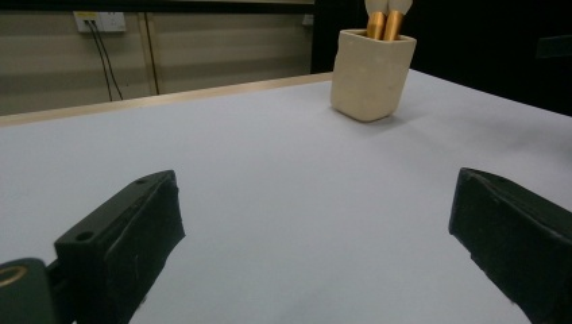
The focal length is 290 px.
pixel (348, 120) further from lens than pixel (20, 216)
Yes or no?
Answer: Yes
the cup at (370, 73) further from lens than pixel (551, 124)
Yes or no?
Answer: No
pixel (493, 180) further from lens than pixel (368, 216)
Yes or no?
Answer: No
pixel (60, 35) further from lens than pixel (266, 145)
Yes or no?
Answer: Yes
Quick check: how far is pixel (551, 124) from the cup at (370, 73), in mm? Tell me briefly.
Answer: The vector from pixel (551, 124) to the cup at (370, 73) has a length of 324mm.
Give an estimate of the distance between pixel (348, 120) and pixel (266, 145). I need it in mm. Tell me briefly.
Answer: A straight line from pixel (348, 120) to pixel (266, 145) would be 138mm long.
